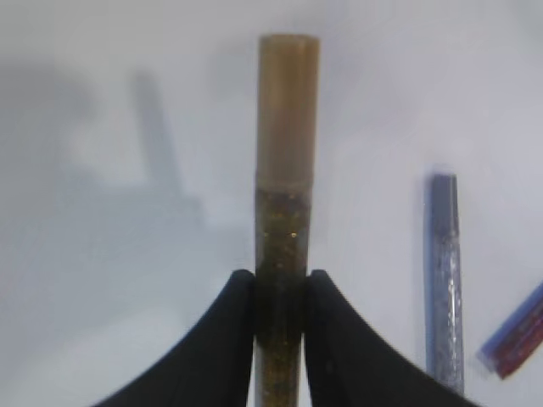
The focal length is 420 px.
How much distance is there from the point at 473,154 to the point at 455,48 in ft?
0.198

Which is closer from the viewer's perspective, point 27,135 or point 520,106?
point 27,135

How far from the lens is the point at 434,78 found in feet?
0.770

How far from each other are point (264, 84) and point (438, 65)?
0.181 m

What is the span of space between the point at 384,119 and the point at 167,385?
196 millimetres

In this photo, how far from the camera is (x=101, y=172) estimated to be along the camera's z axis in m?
0.215

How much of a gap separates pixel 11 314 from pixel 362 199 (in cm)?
18.9

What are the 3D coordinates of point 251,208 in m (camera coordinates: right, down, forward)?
(-0.011, 0.010, 0.223)

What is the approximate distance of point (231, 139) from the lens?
0.222 metres

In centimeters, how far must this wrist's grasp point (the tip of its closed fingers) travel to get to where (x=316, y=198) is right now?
11.1

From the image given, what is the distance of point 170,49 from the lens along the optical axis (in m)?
0.220

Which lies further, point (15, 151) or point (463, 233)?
point (463, 233)

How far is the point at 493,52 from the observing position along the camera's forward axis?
23.9 centimetres

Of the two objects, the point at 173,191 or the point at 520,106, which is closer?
the point at 173,191

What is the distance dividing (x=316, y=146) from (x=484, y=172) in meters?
0.096

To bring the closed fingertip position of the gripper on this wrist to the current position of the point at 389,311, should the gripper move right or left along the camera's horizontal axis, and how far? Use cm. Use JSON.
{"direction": "right", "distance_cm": 6.2}

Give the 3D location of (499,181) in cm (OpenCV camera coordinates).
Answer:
(12.8, -0.5, 23.8)

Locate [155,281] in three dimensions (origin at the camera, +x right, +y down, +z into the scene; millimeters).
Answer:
(-60, 48, 216)

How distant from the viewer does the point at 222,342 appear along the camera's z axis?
0.266ft

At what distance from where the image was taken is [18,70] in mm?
212

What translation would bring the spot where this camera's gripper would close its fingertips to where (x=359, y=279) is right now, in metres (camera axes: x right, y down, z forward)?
(0.045, 0.017, 0.107)

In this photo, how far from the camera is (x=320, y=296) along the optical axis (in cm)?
9.9

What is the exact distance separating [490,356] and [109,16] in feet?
0.896

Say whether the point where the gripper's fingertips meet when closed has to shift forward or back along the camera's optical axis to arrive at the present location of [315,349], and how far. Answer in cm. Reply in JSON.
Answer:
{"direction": "back", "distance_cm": 2.4}

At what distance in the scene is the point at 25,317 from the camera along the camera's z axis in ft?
0.687
